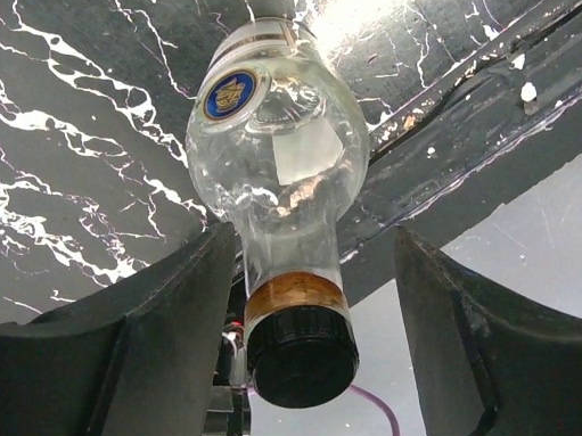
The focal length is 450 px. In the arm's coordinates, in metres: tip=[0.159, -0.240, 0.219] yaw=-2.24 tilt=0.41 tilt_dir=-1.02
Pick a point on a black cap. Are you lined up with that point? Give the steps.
Black cap: pixel (300, 348)
Going straight down, the gripper lands at: (312, 235)
Offset right in the picture ≈ -0.009 m
Offset up in the picture ≈ 0.002 m
Picture right, in the arm's axes = (cos(yaw), sin(yaw)) = (cos(-2.24), sin(-2.24)) = (-0.620, -0.784)
Picture up, in the arm's axes = (-sin(yaw), cos(yaw)) = (0.784, -0.620)
Move = offset right × picture right + offset up × picture up = -0.009 × (-0.620, -0.784) + 0.002 × (0.784, -0.620) = (0.007, 0.006) m
Target = tip + move = (0.159, -0.240) + (0.007, 0.006) = (0.166, -0.234) m
Length of the move = √(0.007² + 0.006²) = 0.009 m
Lined up (within 0.02 m)? 0.009 < 0.02, so yes
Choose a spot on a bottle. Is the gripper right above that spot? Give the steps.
Bottle: pixel (277, 148)
Going straight down, the gripper lands at: (312, 235)
Offset right in the picture ≈ -0.009 m
Offset up in the picture ≈ 0.018 m
Picture right, in the arm's axes = (cos(yaw), sin(yaw)) = (cos(-2.24), sin(-2.24)) = (-0.620, -0.784)
Picture up, in the arm's axes = (-sin(yaw), cos(yaw)) = (0.784, -0.620)
Move = offset right × picture right + offset up × picture up = -0.009 × (-0.620, -0.784) + 0.018 × (0.784, -0.620) = (0.020, -0.004) m
Target = tip + move = (0.159, -0.240) + (0.020, -0.004) = (0.179, -0.244) m
Length of the move = √(0.020² + (-0.004)²) = 0.02040 m
Lined up (within 0.02 m)? 0.02040 ≥ 0.02, so no
